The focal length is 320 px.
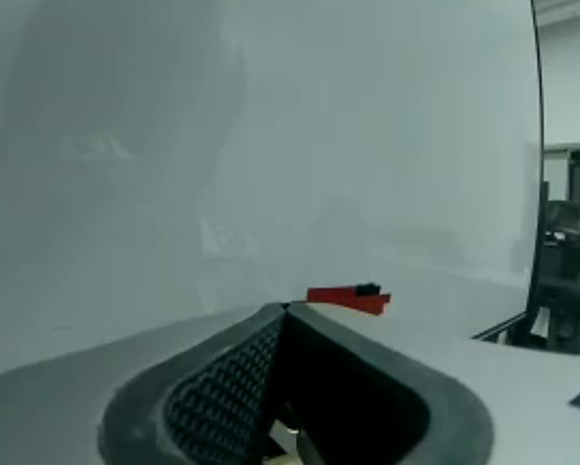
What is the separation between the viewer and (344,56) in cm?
22.5

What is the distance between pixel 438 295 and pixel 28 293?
36.3 cm

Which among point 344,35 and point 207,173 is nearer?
point 207,173

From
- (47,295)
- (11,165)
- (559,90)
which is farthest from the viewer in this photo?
(559,90)

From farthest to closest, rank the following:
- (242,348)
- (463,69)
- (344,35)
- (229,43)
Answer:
1. (463,69)
2. (344,35)
3. (229,43)
4. (242,348)

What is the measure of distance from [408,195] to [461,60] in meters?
0.21

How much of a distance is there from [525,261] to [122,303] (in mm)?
666

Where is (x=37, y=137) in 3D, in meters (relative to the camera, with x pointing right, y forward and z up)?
(-0.123, 0.128, 0.039)

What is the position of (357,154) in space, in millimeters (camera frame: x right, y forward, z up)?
(54, 248, 61)

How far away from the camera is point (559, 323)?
4.305ft

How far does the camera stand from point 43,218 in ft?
0.45

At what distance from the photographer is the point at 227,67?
0.17 metres

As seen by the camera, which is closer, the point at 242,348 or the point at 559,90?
the point at 242,348

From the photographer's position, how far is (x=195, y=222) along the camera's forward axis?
182mm

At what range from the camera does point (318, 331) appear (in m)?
0.09

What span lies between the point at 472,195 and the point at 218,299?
337 mm

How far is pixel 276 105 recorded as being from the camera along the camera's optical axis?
0.20 metres

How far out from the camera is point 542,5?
1.56m

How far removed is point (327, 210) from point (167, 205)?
0.12 m

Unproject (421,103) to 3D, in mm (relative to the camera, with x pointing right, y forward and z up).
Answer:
(133, 290, 125)

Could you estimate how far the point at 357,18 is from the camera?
227 millimetres

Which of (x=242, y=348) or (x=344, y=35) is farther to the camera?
(x=344, y=35)

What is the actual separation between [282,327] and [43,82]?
0.15 metres
